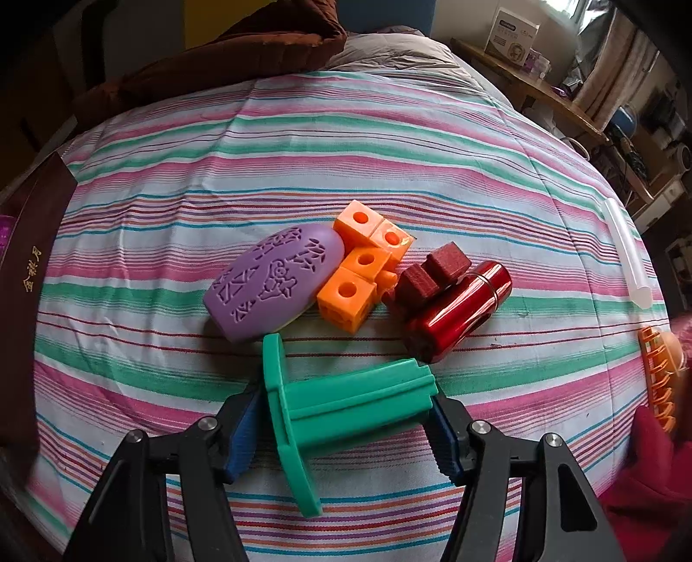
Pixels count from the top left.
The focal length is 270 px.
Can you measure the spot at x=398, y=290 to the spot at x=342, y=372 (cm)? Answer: 4.5
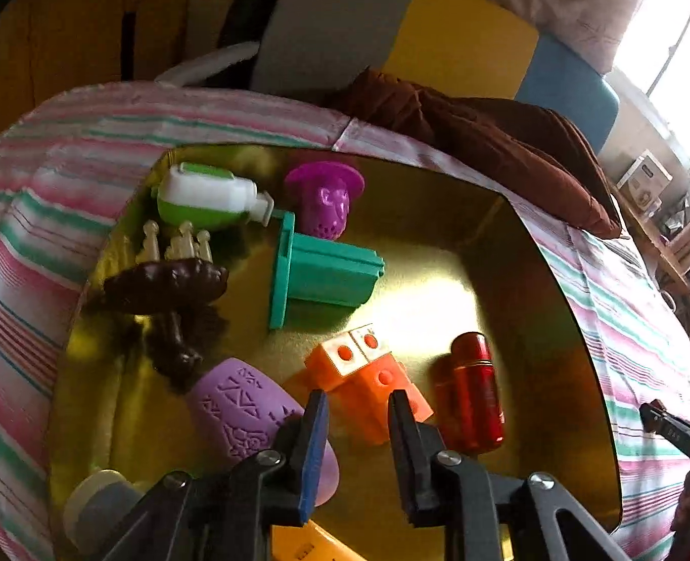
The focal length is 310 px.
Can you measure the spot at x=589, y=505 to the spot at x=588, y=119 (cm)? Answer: 107.2
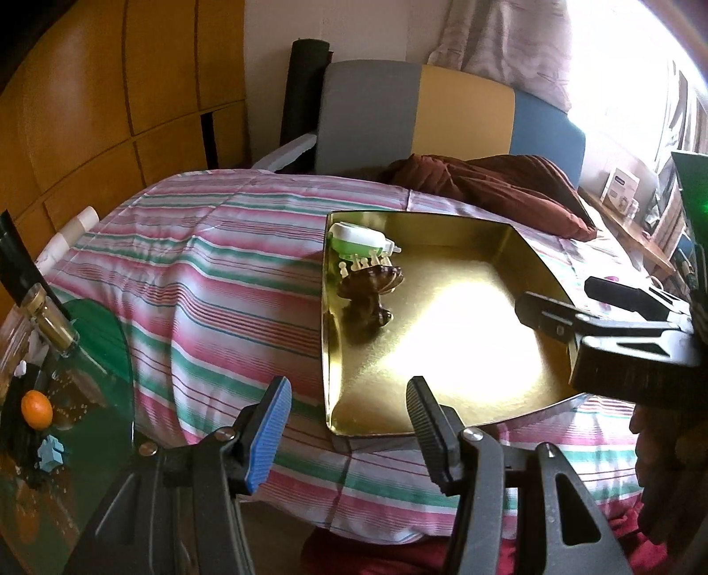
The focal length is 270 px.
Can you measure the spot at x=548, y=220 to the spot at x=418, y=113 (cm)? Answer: 65.8
